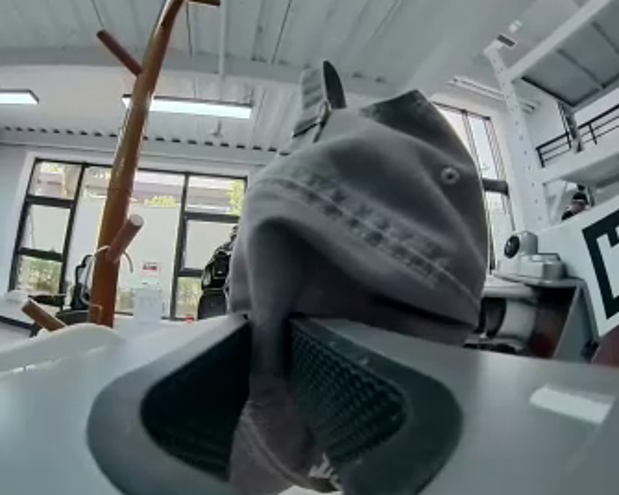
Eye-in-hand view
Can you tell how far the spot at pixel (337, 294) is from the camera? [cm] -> 11.0
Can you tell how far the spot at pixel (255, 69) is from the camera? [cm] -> 196.4
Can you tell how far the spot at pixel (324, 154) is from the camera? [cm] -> 10.5
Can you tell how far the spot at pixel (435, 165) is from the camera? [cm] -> 11.3
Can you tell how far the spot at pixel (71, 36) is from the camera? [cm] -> 132.1
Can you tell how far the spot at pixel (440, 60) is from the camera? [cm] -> 190.9
